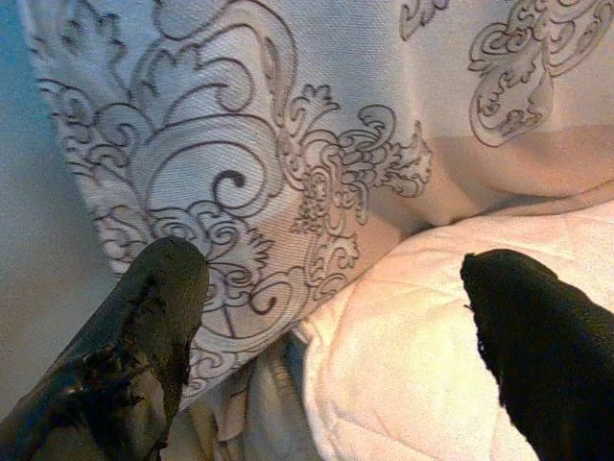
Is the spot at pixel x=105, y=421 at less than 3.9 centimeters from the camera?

nope

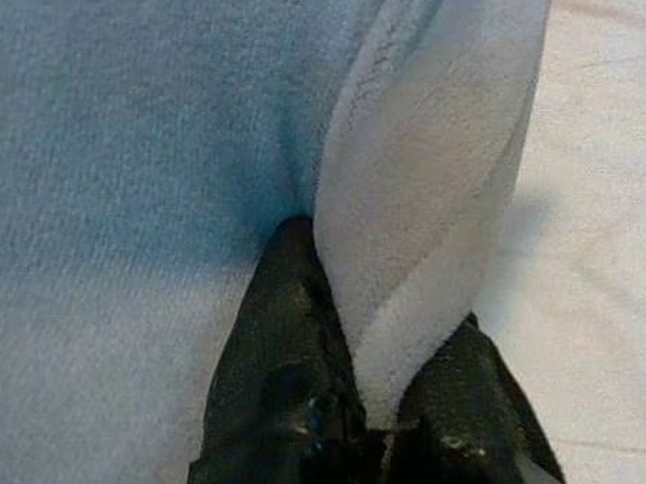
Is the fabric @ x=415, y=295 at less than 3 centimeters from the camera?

nope

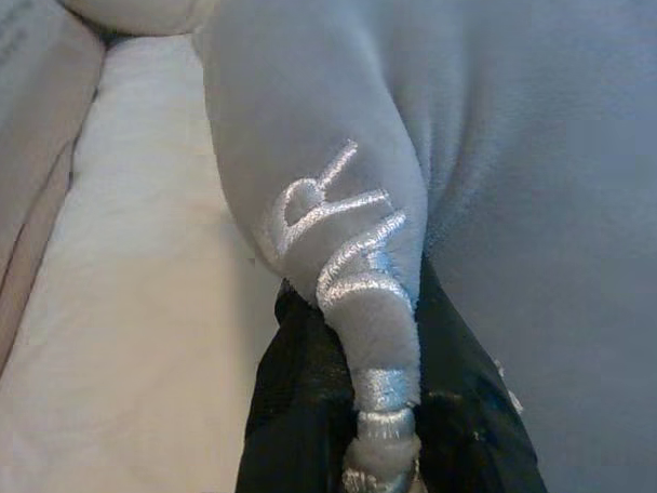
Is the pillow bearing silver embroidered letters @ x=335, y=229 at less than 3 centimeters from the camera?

nope

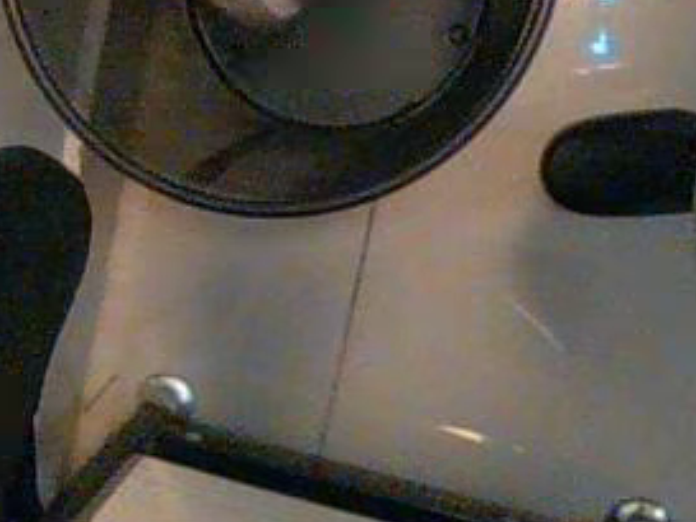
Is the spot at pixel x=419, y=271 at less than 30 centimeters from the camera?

nope

